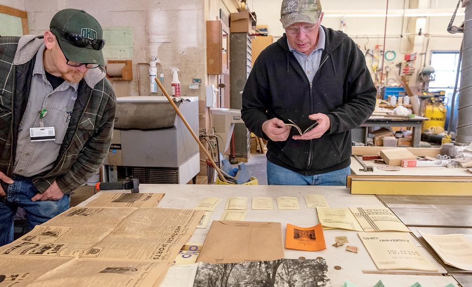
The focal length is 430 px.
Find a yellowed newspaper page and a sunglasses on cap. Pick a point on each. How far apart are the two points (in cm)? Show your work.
Yellowed newspaper page: at (149, 235), depth ≈ 124.3 cm
Sunglasses on cap: at (82, 40), depth ≈ 142.9 cm
Difference across the image ≈ 65.7 cm
Depth difference = 142.9 - 124.3 = 18.6 cm
Straight-line distance = √(difference across the image² + depth difference²) = √(65.7² + 18.6²) = 68.3 cm
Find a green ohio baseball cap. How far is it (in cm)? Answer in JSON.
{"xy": [78, 36], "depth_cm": 142.4}
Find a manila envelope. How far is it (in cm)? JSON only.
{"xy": [242, 242], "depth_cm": 119.4}
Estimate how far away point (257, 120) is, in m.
1.740
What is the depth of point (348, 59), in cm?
170.0
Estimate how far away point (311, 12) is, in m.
1.562
